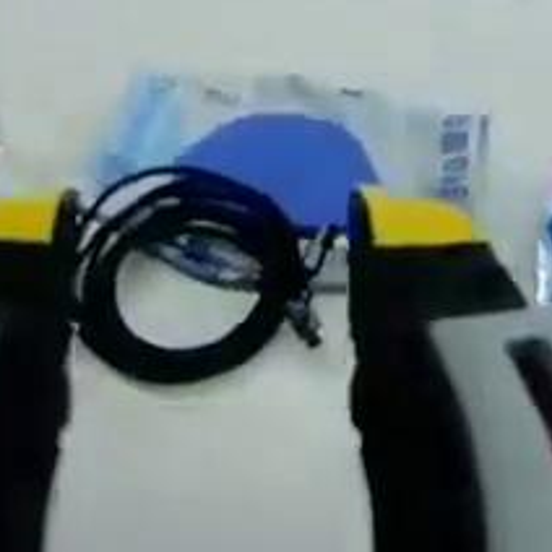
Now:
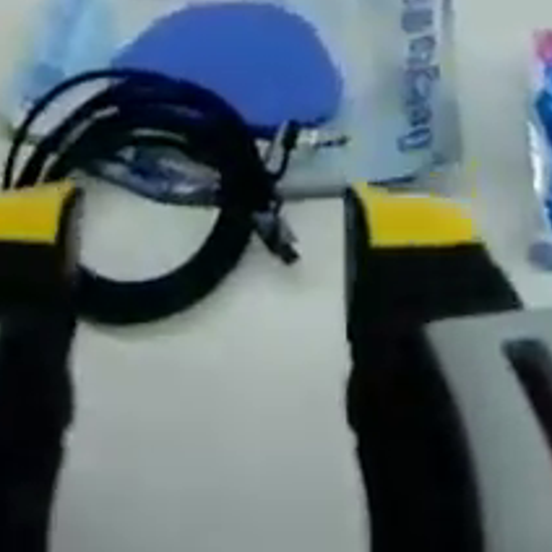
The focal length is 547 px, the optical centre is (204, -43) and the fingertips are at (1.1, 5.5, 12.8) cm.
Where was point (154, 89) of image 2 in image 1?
[211, 186]
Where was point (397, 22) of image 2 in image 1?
[436, 143]
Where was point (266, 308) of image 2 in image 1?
[293, 388]
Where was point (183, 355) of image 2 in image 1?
[210, 417]
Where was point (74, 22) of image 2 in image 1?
[148, 120]
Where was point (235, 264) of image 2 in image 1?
[266, 343]
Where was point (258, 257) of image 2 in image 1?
[287, 339]
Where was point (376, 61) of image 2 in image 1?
[415, 178]
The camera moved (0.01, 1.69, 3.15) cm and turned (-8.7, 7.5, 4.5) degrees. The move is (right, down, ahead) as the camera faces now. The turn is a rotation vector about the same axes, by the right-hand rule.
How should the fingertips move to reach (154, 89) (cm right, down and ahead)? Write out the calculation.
Match in image 1: (211, 186)
Lens distortion: too large to triangulate
Estimated depth ≈ 23.4 cm
Right of the camera ≈ -2.2 cm
Down from the camera ≈ 5.8 cm
Offset = (right, down, depth) − fingertips = (-2.2, 5.8, 23.4) − (1.1, 5.5, 12.8) = (-3.3, 0.3, 10.6) cm
If I closed now, would that point be between the fingertips? no
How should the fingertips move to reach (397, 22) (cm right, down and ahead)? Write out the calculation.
Match in image 1: (436, 143)
Lens distortion: too large to triangulate
Estimated depth ≈ 24.9 cm
Right of the camera ≈ 9.2 cm
Down from the camera ≈ 3.1 cm
Offset = (right, down, depth) − fingertips = (9.2, 3.1, 24.9) − (1.1, 5.5, 12.8) = (8.1, -2.4, 12.1) cm
If I closed now, would that point be between the fingertips? no
